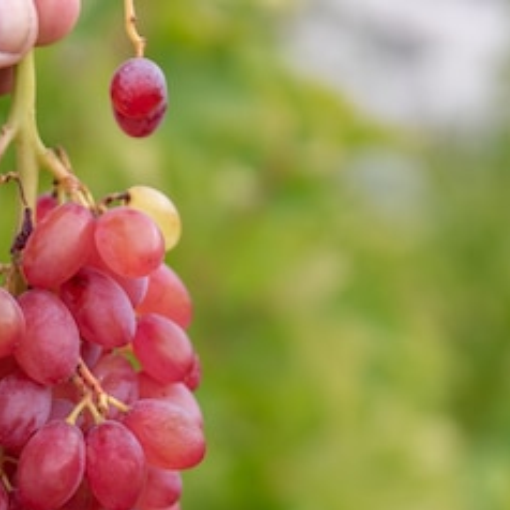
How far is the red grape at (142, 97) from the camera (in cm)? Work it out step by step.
Endpoints: (138, 56), (138, 138)
True size ≈ 2.1 cm
Apparent size = 138 - 56 = 82 px
Focal length ≈ 3200 px
Distance = focal length · true size / apparent size = 3200 · 2.1 / 82 = 82.0 cm
